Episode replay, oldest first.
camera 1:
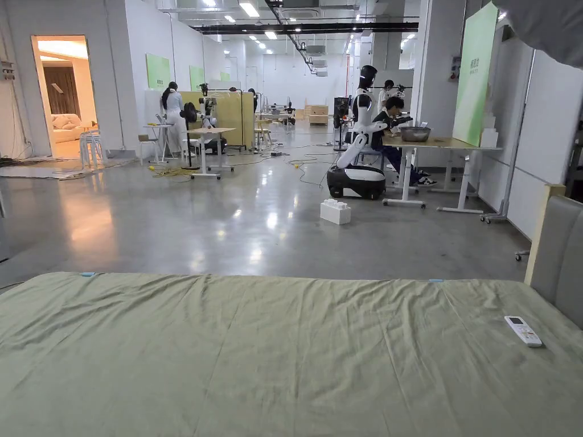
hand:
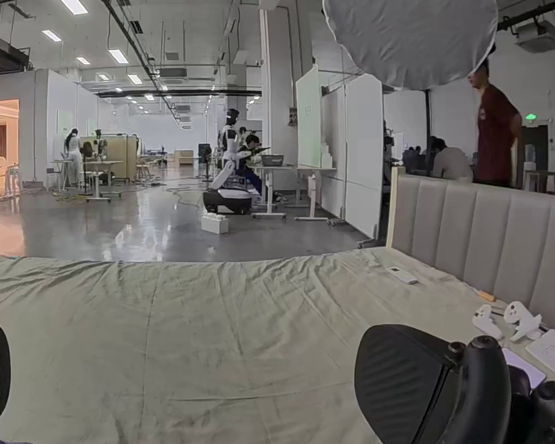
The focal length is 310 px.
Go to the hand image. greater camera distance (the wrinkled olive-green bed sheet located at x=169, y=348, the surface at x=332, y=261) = surface at x=332, y=261
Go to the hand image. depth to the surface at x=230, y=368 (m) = 0.6
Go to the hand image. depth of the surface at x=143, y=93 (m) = 6.7
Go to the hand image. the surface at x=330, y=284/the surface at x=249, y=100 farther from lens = surface at x=249, y=100
